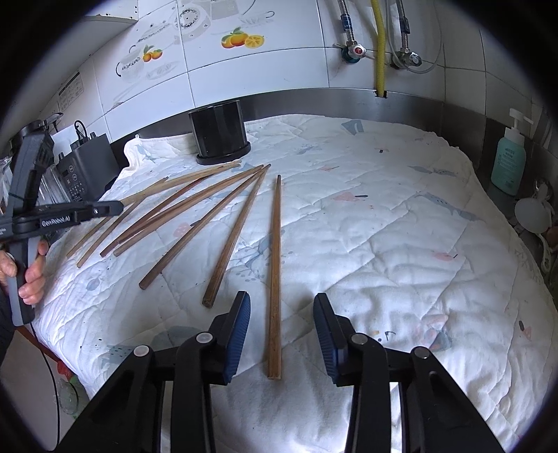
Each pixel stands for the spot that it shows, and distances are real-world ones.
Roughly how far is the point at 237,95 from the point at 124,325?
50.5 centimetres

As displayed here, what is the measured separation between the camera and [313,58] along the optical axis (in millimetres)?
348

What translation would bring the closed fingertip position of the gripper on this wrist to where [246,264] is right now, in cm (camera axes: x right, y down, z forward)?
(-2.7, -1.8, 3.4)

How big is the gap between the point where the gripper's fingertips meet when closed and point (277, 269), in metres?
0.027

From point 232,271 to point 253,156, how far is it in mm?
270

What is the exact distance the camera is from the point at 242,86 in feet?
1.321

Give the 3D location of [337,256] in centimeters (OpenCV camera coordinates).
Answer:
(4.2, 1.2, 15.5)

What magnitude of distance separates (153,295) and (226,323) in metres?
0.106

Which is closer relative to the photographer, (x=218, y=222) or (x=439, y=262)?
(x=439, y=262)

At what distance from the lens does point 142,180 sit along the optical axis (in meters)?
0.391

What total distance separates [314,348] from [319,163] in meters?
0.268

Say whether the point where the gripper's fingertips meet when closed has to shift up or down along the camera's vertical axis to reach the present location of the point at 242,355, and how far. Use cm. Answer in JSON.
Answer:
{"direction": "down", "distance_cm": 2.9}

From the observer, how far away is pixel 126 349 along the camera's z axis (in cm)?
11.0

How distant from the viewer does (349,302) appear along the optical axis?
0.123 metres

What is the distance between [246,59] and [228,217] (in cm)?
41.6

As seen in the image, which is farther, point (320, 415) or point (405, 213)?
point (405, 213)

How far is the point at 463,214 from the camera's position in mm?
173

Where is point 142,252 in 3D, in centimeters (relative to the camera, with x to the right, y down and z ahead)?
(-14.8, 1.3, 19.4)

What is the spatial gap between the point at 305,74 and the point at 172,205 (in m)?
0.404

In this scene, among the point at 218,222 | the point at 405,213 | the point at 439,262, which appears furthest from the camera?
the point at 218,222

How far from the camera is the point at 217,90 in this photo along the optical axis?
40.7 centimetres

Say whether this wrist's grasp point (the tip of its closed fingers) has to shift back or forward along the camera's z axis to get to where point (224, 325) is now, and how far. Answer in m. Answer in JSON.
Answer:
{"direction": "back", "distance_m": 0.049}

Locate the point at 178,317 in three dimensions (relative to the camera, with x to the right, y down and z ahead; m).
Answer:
(-0.071, 0.055, 0.131)

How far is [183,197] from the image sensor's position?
0.278 meters

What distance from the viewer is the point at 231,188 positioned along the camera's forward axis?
27.2cm

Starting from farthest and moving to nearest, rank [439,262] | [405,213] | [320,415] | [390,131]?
[390,131]
[405,213]
[439,262]
[320,415]

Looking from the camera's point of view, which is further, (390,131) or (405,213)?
(390,131)
